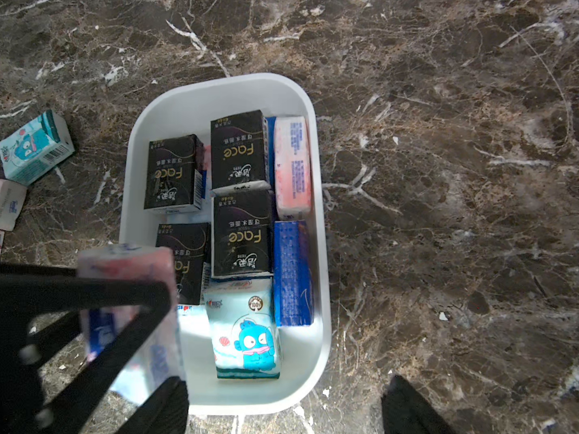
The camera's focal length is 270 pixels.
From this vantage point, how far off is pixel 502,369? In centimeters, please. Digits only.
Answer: 21.5
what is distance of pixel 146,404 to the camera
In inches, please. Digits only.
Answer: 2.8
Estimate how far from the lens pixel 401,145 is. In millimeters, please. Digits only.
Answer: 274
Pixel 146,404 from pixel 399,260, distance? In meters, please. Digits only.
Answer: 0.223
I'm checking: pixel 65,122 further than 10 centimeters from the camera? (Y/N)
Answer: Y
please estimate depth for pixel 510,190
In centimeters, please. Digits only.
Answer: 25.0
